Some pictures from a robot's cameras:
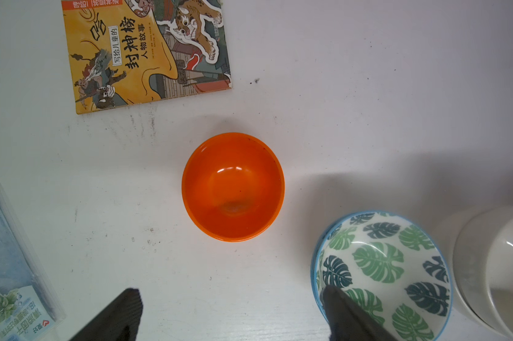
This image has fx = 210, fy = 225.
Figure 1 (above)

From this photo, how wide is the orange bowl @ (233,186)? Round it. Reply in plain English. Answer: The orange bowl @ (233,186): about 4 inches.
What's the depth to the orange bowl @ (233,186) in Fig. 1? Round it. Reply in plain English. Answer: Its depth is about 11 inches.
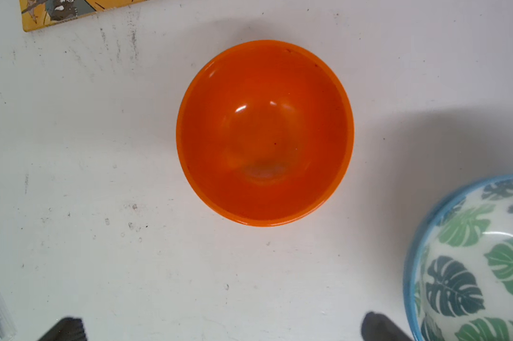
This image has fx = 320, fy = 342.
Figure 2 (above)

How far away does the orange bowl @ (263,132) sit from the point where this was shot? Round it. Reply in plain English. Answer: Somewhere near 10 inches.
